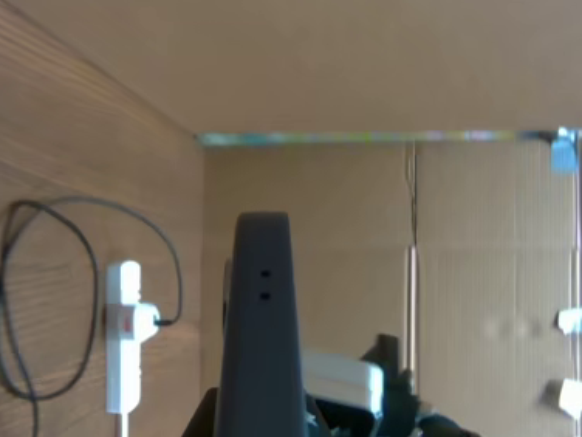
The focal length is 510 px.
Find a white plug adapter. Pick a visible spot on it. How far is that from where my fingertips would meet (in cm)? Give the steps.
Where the fingertips would meet: at (262, 414), depth ~ 9.5 cm
White plug adapter: at (130, 315), depth ~ 66.3 cm
Ahead = object depth - fingertip depth = 66.3 - 9.5 = 56.8 cm
Right of the fingertips ~ -18.0 cm
Down from the fingertips ~ 7.0 cm
Straight-line distance = sqrt(ahead**2 + right**2 + down**2) = sqrt(56.8**2 + (-18.0)**2 + 7.0**2) = 60.0 cm
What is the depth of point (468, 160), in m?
0.979
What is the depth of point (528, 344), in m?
0.942
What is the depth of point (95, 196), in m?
0.652
